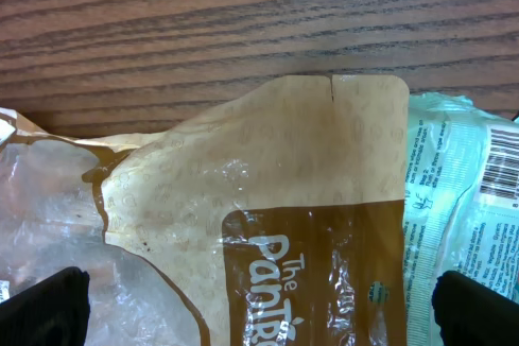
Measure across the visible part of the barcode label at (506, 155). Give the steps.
Actual size ≈ 2.8 cm
Edge pixels: (498, 205), (512, 127)
Apparent size = √((512 − 498)² + (205 − 127)²) = 79 px
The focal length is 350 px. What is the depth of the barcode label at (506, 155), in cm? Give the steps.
Depth = focal length × actual size ÷ apparent size = 350 × 2.8 ÷ 79 = 12.4 cm
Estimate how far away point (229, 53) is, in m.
0.153
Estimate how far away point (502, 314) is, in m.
0.069
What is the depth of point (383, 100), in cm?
11.8
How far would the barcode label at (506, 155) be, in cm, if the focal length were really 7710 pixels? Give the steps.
Depth = focal length × actual size ÷ apparent size = 7710 × 2.8 ÷ 79 = 273.3 cm
